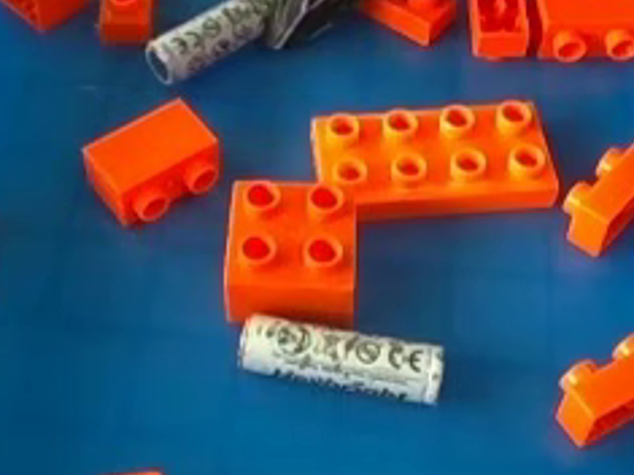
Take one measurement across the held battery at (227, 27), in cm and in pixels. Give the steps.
True size ≈ 3.7 cm
Opposite edges: (154, 68), (267, 5)
Size in the image = sqrt((267 - 154)^2 + (68 - 5)^2) = 129 px
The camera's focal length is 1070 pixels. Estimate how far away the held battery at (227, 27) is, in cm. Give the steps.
Distance = focal length * true size / size in the image = 1070 * 3.7 / 129 = 30.7 cm
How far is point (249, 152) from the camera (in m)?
0.28
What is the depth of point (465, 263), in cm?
25.7
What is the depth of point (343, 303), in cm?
24.0
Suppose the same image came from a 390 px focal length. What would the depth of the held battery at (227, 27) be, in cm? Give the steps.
Distance = focal length * true size / size in the image = 390 * 3.7 / 129 = 11.2 cm
